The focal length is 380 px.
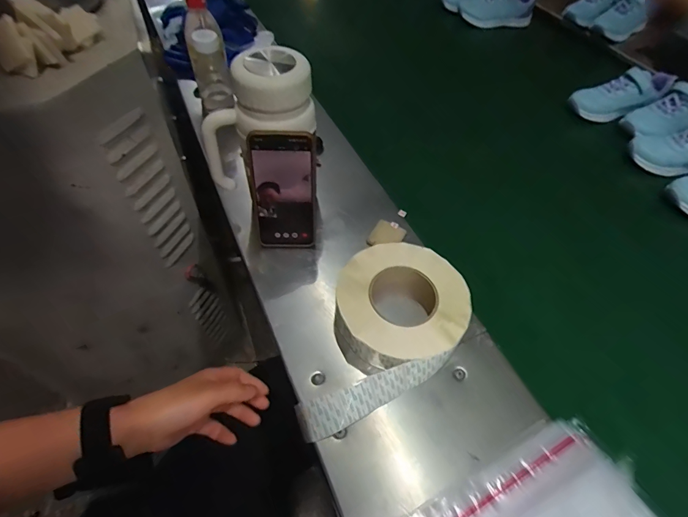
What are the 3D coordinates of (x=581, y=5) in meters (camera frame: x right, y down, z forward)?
(0.601, -0.638, 0.966)

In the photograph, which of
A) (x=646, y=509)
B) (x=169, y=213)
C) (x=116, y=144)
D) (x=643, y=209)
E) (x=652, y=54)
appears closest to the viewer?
(x=646, y=509)

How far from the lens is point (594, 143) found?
2.396 ft

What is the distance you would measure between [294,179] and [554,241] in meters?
0.579

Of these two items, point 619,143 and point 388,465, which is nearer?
point 388,465

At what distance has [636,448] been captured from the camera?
0.674 metres

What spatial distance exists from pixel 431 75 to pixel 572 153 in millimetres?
553

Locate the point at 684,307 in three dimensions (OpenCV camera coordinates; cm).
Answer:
(61.5, 8.8, 69.1)

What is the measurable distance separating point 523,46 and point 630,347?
0.814 m

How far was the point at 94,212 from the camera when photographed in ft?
1.799

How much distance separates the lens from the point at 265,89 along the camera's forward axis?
39.5cm

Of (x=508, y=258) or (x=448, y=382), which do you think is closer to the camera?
(x=448, y=382)

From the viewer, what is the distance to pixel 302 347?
1.451ft

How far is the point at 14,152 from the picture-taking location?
1.401ft

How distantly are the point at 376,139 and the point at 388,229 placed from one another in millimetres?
732

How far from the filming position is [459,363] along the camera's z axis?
0.441m

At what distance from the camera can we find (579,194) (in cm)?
74.3

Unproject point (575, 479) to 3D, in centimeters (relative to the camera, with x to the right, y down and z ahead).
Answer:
(22.1, 21.2, 36.6)

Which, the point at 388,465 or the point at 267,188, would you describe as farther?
the point at 267,188

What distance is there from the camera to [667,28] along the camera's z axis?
1.003 meters

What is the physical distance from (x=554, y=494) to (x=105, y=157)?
633 mm

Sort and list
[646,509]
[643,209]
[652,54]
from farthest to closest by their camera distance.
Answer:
1. [652,54]
2. [643,209]
3. [646,509]

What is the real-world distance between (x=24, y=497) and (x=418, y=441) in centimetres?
34.8
